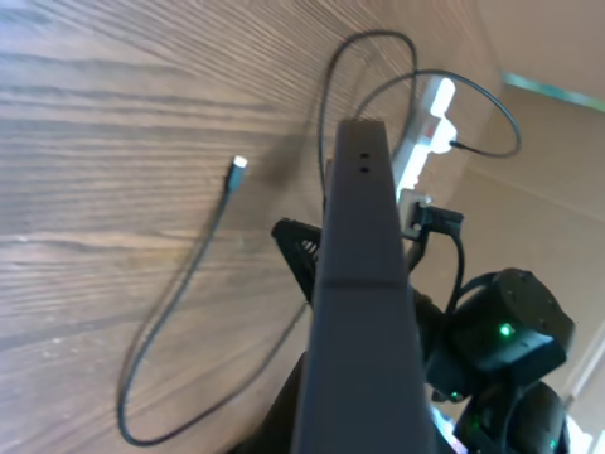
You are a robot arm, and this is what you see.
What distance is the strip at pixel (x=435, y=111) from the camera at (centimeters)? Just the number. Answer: 60.8
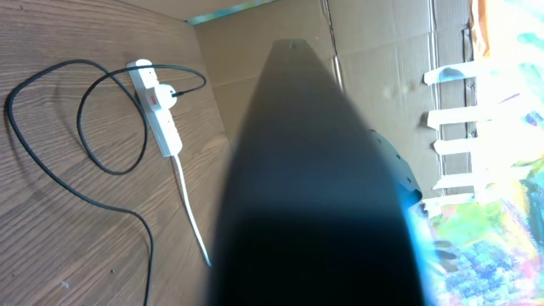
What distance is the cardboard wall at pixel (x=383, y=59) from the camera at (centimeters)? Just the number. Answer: 89.2
